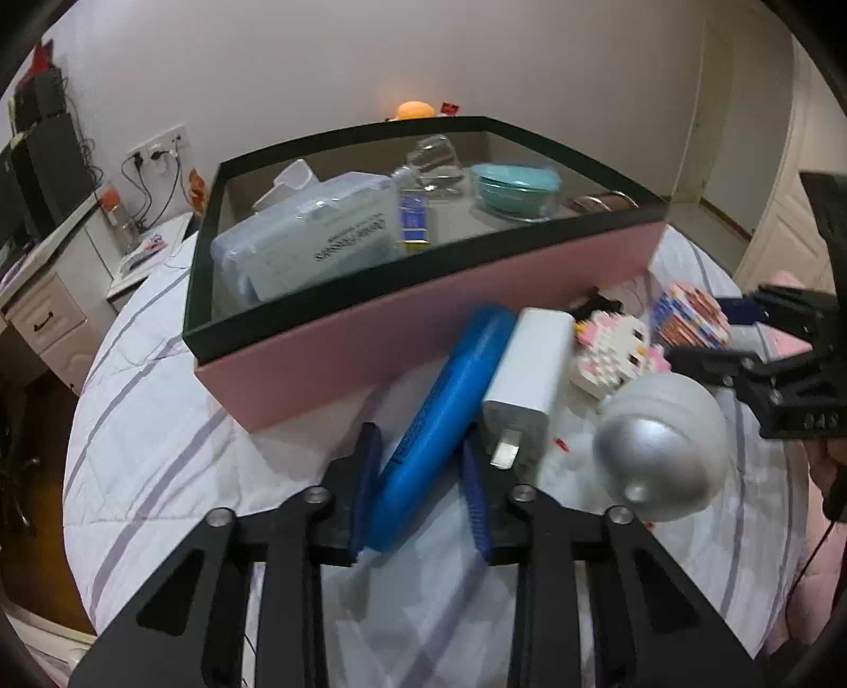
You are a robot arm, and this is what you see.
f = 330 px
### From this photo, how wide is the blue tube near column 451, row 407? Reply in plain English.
A gripper closing on the blue tube near column 451, row 407 needs an opening of about 0.7 inches.

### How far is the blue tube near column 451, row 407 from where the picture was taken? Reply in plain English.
The blue tube near column 451, row 407 is at a depth of 4.1 inches.

